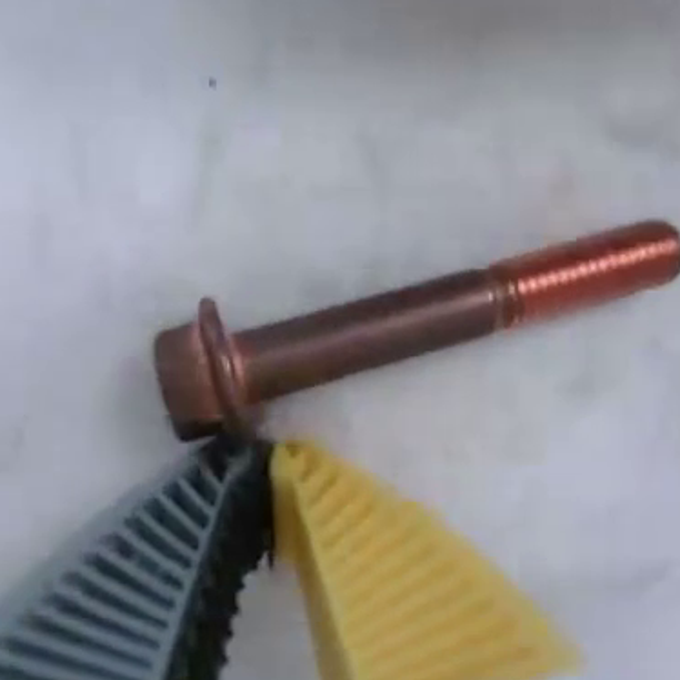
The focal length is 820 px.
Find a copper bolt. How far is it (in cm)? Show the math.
Pixel: (415, 326)
Opposite edges: (159, 385), (649, 220)
Span in pixels = √((649 - 159)² + (385 - 220)²) = 517 px
Real span ≈ 8.3 cm
Distance from the camera = focal length × real span / span in pixels = 820 × 8.3 / 517 = 13.2 cm
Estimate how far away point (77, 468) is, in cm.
12.8
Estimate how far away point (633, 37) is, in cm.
13.5
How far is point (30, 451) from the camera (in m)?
0.127
